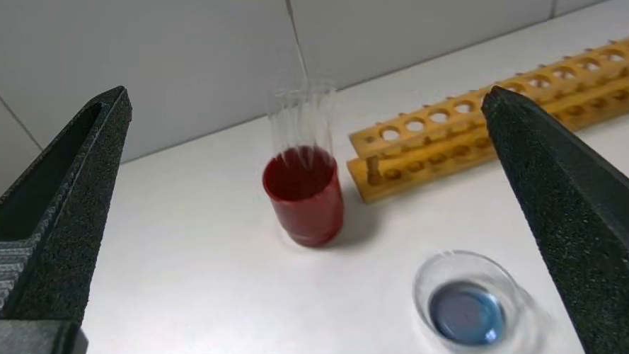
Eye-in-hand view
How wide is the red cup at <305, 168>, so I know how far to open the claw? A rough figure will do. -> I'd say 7 cm.
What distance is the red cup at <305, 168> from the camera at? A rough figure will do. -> 51 cm or so.
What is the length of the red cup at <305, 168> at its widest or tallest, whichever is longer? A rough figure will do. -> It measures roughly 11 cm.
